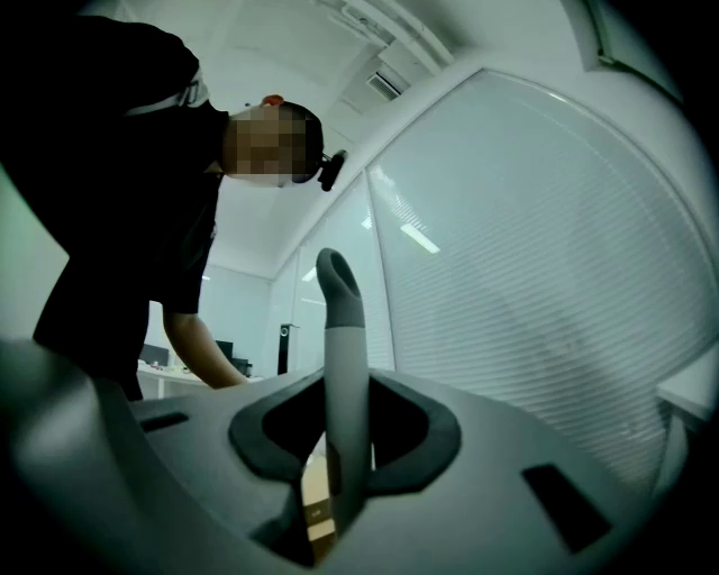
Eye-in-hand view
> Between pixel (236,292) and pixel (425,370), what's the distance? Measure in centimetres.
308.5 cm.
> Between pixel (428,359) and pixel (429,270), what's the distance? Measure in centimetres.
33.4 cm.
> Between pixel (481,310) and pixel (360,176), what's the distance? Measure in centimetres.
125.8 cm.
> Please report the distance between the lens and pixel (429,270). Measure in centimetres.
62.2 cm.
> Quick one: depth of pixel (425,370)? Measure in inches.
21.5 in.
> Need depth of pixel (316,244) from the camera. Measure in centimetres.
156.5 cm.
